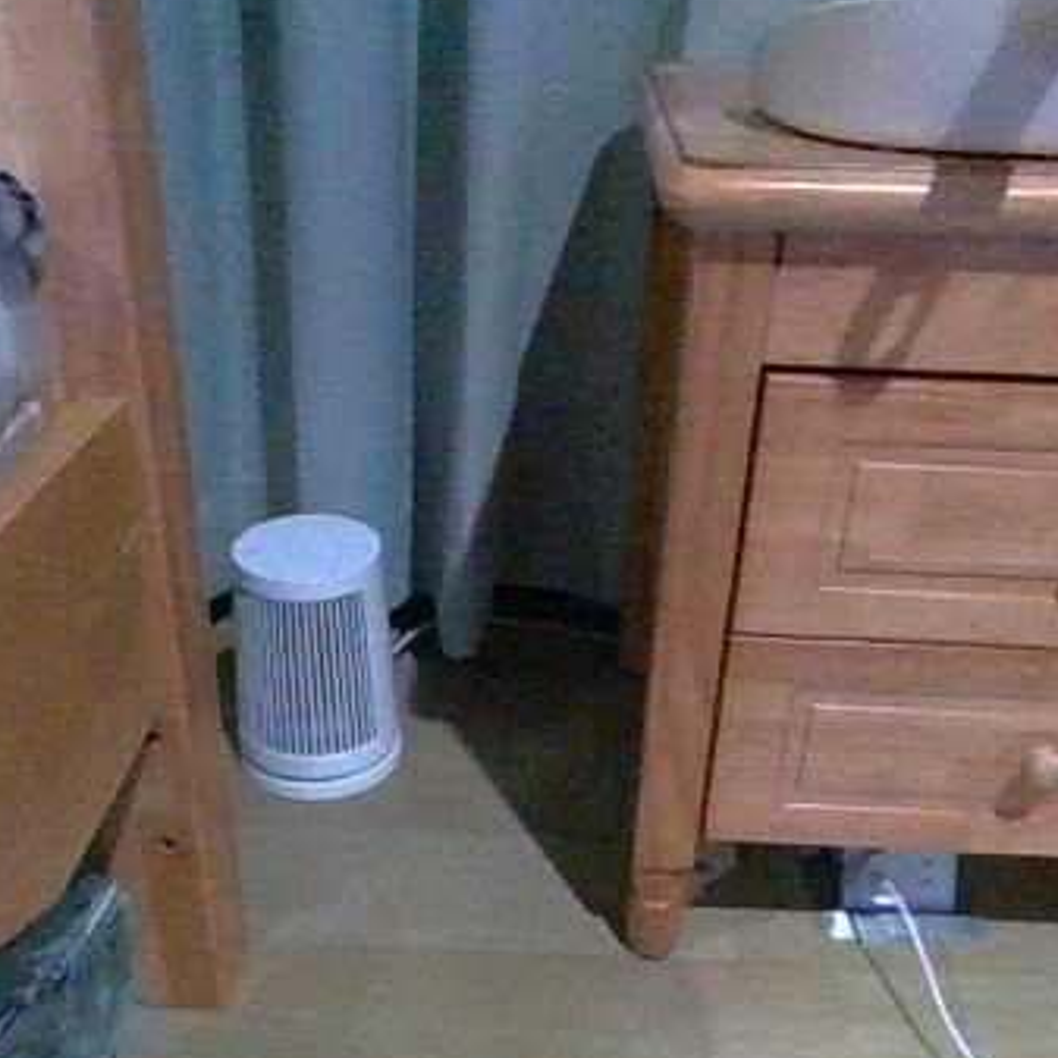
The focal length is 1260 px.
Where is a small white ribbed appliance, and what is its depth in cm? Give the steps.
Pixel: (312, 657)
Edges: (305, 515), (323, 800)
Size in pixels = √((323 − 305)² + (800 − 515)²) = 286 px
True size ≈ 22.6 cm
Distance from the camera = focal length × true size ÷ size in pixels = 1260 × 22.6 ÷ 286 = 99.6 cm
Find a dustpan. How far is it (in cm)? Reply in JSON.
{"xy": [996, 54], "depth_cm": 55.7}
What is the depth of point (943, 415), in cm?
62.4
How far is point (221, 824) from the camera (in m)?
0.749
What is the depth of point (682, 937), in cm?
87.1
